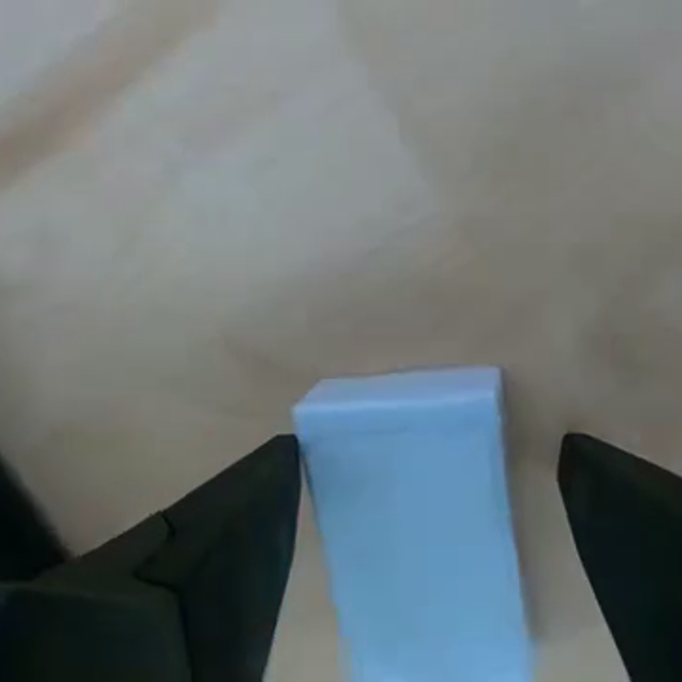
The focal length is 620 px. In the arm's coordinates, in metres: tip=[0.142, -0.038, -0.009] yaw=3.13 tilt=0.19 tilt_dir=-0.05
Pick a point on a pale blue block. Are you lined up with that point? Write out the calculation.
Pale blue block: pixel (408, 514)
Spot straight below the gripper: (429, 455)
Gap right in the picture ≈ -0.003 m
Gap up in the picture ≈ -0.009 m
Picture right, in the arm's axes = (cos(yaw), sin(yaw)) = (cos(3.13), sin(3.13)) = (-1.000, 0.012)
Picture up, in the arm's axes = (-sin(yaw), cos(yaw)) = (-0.012, -1.000)
Move = gap right × picture right + gap up × picture up = -0.003 × (-1.000, 0.012) + (-0.009) × (-0.012, -1.000) = (0.003, 0.009) m
Goal = tip + move = (0.142, -0.038) + (0.003, 0.009) = (0.145, -0.029) m
Distance to move = √(0.003² + 0.009²) = 0.009 m
Lined up (within 0.02 m)? 0.009 < 0.02, so yes
